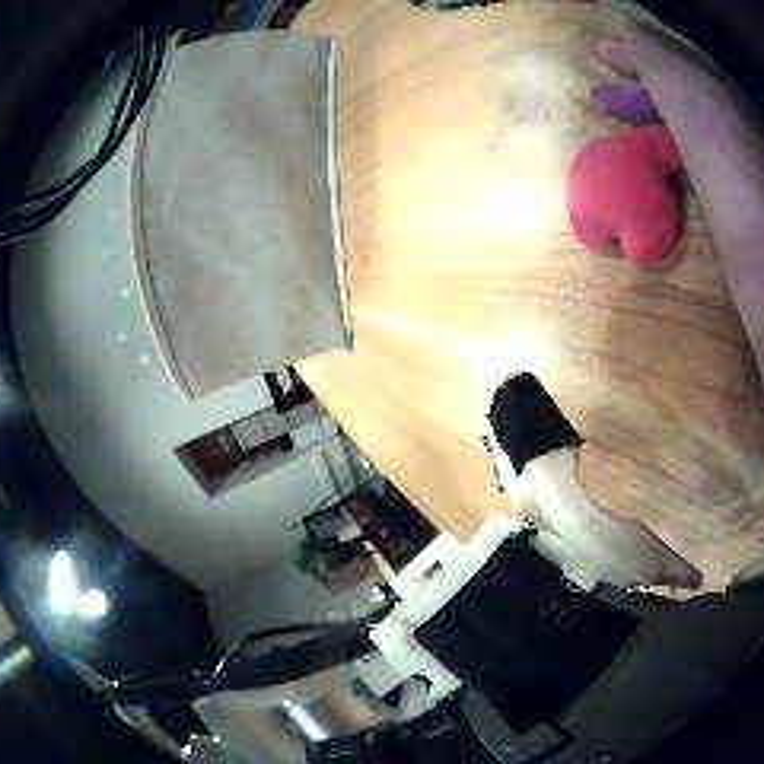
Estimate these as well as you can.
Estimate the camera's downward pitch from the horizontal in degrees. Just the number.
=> 26
